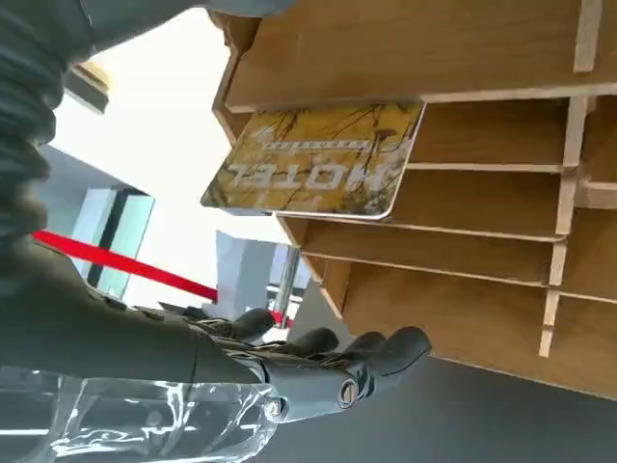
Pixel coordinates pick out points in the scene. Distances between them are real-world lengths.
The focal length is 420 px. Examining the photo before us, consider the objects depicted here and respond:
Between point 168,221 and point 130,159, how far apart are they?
3316 millimetres

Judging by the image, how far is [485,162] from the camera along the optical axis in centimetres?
11.4

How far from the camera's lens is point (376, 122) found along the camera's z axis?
10.9 cm

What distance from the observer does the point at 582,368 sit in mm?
169

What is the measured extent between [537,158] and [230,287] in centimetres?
153.3

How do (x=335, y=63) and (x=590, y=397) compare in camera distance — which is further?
(x=590, y=397)

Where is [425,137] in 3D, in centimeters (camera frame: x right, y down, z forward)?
(3.6, -2.9, 12.7)

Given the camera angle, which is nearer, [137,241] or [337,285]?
[337,285]

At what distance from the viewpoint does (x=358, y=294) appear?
22.4 cm

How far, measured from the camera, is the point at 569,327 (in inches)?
6.98

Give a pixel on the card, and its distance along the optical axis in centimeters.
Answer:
(318,159), 10.8 centimeters

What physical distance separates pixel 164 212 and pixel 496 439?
363.9 centimetres

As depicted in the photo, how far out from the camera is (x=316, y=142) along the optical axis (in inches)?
4.42

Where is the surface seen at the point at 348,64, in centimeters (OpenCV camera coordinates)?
(1.2, -4.8, 11.8)

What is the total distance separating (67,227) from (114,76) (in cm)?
427.4

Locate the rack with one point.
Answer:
(496,242)

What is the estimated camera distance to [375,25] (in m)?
0.118

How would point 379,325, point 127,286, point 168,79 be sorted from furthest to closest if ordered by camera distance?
point 127,286
point 168,79
point 379,325

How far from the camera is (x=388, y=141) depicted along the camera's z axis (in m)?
0.102
